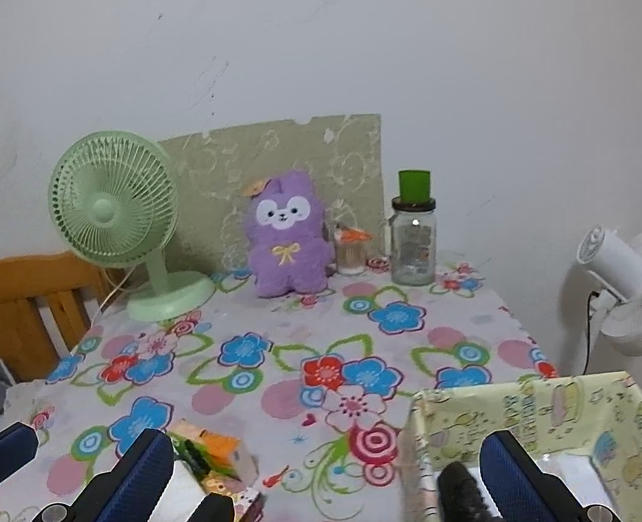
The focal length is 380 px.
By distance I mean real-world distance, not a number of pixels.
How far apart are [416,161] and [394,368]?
428 mm

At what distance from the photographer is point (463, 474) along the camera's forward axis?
0.762ft

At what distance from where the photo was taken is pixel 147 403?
1.320 ft

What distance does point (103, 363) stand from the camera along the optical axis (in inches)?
19.37

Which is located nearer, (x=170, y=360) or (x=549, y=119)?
(x=170, y=360)

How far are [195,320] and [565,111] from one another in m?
0.83

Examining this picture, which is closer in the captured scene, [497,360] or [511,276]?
[497,360]

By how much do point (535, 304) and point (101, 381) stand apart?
0.90 m

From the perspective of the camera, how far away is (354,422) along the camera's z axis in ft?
1.17

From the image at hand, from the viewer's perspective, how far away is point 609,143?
658 millimetres

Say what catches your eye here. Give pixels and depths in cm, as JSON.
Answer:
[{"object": "small toothpick holder", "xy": [350, 251], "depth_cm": 67.6}, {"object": "purple plush", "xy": [291, 233], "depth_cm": 62.8}, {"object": "yellow patterned box", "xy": [544, 415], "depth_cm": 24.6}, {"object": "white fan", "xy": [637, 286], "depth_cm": 56.7}, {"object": "green desk fan", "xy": [119, 217], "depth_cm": 49.3}, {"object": "green lid", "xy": [414, 186], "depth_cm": 58.3}]

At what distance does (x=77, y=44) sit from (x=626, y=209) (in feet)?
4.22

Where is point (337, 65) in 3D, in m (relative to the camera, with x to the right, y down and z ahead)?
(0.029, -0.362, 0.637)

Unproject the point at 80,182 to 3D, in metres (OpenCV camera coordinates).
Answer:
(-0.348, -0.129, 0.469)

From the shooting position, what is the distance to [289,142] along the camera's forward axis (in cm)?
68.9

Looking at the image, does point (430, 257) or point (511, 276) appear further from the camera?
point (511, 276)

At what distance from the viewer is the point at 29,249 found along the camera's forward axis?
29.00 inches

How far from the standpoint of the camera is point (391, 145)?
690 millimetres
